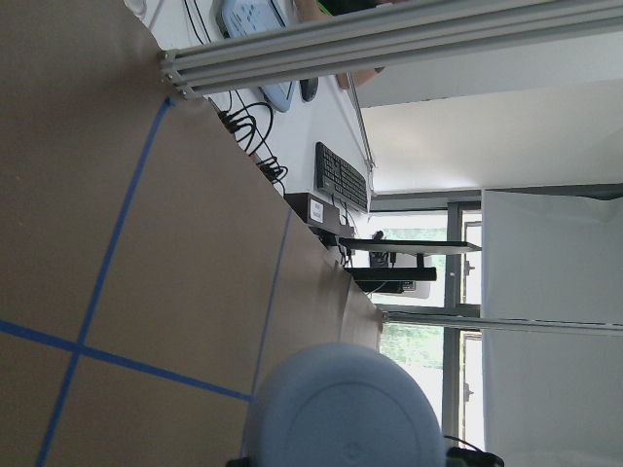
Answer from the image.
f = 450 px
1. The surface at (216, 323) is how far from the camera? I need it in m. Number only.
0.742
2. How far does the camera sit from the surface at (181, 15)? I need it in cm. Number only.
80.6
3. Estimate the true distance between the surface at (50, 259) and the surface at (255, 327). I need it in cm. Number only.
43.9
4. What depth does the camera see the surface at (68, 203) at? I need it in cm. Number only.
49.3
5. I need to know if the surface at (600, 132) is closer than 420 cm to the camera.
yep
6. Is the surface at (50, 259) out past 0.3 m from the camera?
yep
